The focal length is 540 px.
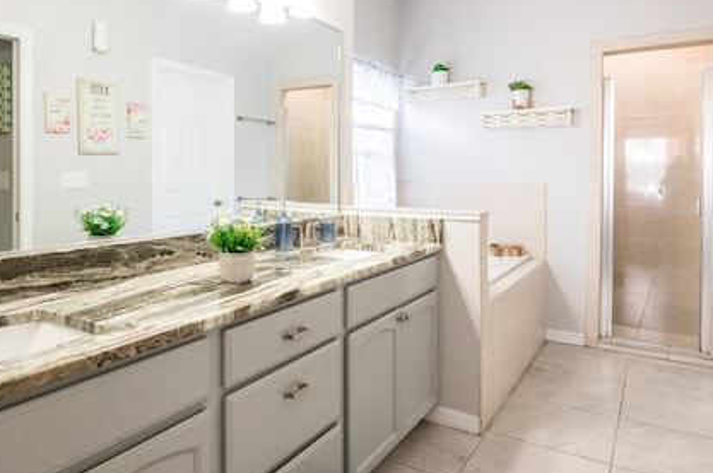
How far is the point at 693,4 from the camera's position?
363cm

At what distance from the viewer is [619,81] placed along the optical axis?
4.81m

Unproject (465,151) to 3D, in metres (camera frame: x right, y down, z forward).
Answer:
(0.84, -0.68, 4.31)

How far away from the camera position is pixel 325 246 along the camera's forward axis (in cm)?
252

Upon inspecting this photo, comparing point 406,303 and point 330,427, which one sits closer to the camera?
point 330,427

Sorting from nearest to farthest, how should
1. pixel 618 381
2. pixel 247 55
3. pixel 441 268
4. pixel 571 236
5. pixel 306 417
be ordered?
pixel 306 417
pixel 247 55
pixel 441 268
pixel 618 381
pixel 571 236

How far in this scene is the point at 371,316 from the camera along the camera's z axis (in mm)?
2007

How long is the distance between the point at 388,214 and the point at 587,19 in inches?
93.2

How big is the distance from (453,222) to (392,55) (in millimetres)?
2291

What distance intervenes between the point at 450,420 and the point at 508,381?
567 millimetres

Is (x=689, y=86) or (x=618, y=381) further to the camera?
(x=689, y=86)

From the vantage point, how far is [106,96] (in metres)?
1.55

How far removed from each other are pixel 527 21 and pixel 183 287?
3.54 m

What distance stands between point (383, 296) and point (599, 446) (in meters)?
1.28

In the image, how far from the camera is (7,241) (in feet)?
4.40

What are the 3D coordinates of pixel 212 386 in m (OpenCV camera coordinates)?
(-0.35, 0.36, 1.28)

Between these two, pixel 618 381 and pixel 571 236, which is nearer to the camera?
pixel 618 381

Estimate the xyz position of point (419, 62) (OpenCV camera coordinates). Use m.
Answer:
(0.51, -1.45, 4.42)

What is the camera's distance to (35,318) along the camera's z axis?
123 cm

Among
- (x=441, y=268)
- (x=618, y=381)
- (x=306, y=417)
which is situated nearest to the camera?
(x=306, y=417)

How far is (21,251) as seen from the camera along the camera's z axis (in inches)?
53.8

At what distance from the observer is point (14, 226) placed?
1.36 m

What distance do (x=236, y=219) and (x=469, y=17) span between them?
10.5 ft
